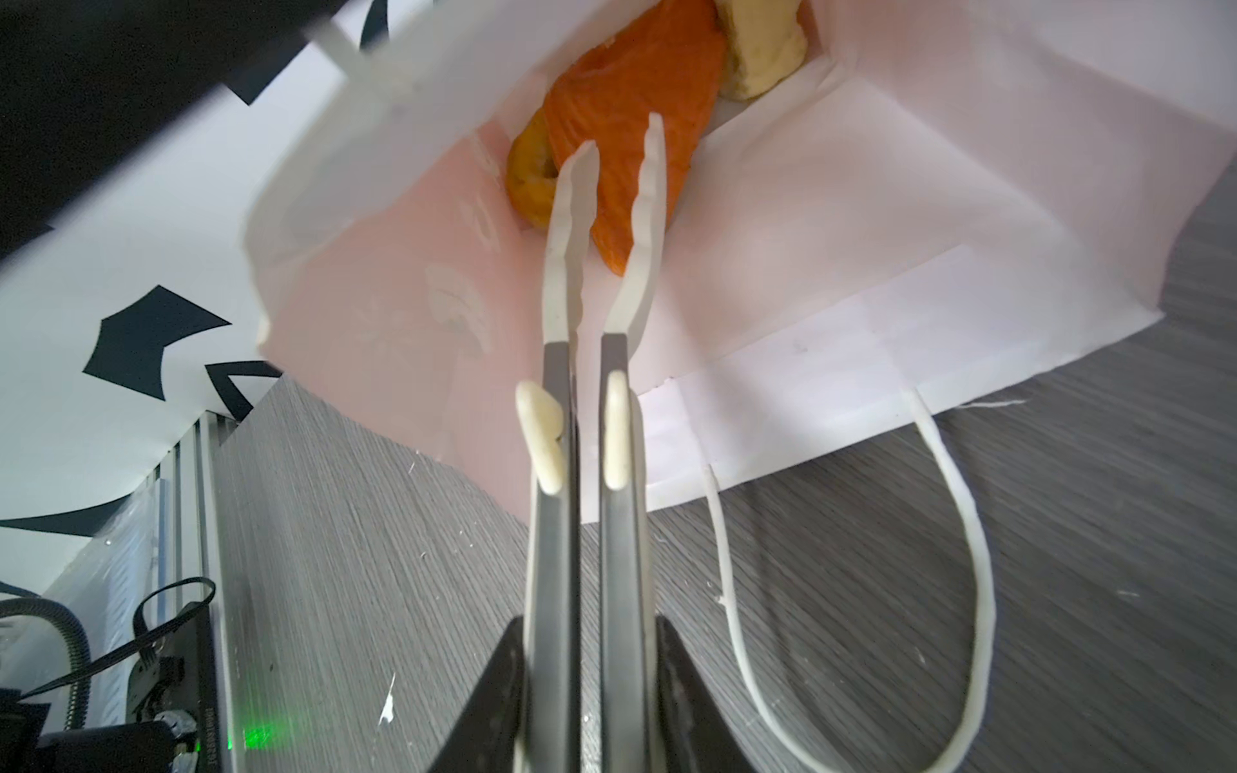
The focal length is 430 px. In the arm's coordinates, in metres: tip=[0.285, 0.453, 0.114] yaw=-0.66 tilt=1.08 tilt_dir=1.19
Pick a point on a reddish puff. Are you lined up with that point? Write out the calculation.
Reddish puff: pixel (622, 113)
Where the gripper would land if lowered straight down: (701, 651)
Error right in the picture ~ 0.014 m (measured parallel to the ground, though from here the point appears left of the landing spot)
Error up in the picture ~ 0.209 m
Picture right, in the arm's axes = (cos(yaw), sin(yaw)) = (cos(-0.66), sin(-0.66)) = (0.790, -0.613)
Picture up, in the arm's axes = (-sin(yaw), cos(yaw)) = (0.613, 0.790)
Move = error right * picture right + error up * picture up = 0.014 * (0.790, -0.613) + 0.209 * (0.613, 0.790) = (0.139, 0.157) m
New position = tip + move = (0.285, 0.453) + (0.139, 0.157) = (0.424, 0.610) m
Length of the move = sqrt(0.139**2 + 0.157**2) = 0.210 m
Lined up (within 0.02 m)? 0.210 >= 0.02, so no
